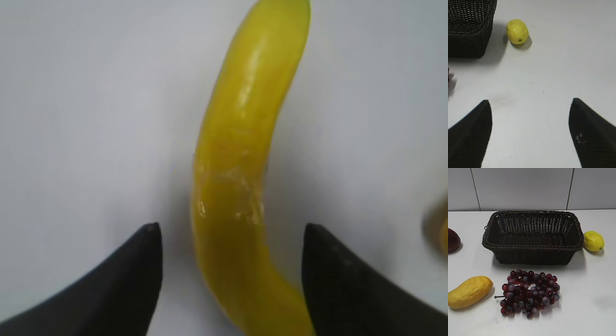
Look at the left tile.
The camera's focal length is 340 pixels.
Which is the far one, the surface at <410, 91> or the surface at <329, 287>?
Looking at the surface at <410, 91> and the surface at <329, 287>, the one further back is the surface at <410, 91>.

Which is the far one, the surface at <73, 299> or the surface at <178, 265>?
Looking at the surface at <73, 299> and the surface at <178, 265>, the one further back is the surface at <178, 265>.

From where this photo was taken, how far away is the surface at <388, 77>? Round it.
The distance between the lens and the surface at <388, 77> is 0.16 m.

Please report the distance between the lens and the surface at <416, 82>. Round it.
From the lens, the surface at <416, 82> is about 0.16 m away.

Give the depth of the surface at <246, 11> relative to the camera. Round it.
The surface at <246, 11> appears at a camera distance of 0.16 m.

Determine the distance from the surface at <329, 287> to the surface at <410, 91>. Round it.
From the surface at <329, 287> to the surface at <410, 91> it is 0.11 m.

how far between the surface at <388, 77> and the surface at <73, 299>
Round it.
As the crow flies, the surface at <388, 77> to the surface at <73, 299> is 0.16 m.

